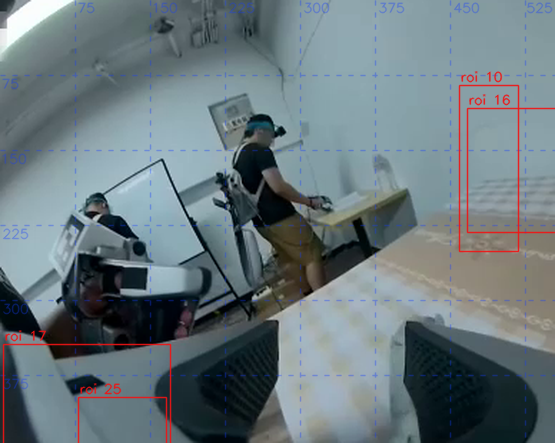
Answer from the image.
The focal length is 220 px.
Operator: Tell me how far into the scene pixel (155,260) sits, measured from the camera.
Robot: 1.93 metres.
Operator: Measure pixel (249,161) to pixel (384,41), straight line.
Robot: 1.00 metres.
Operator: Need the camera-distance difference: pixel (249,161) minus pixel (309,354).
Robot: 0.88 metres.
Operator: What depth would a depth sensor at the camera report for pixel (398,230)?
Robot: 1.56 metres.
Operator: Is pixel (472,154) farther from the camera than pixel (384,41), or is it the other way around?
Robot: Pixel (384,41).
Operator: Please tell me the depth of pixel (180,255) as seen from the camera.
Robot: 1.94 metres.
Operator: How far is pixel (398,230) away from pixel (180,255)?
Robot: 1.89 metres.
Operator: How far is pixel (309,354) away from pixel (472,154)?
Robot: 1.03 metres.
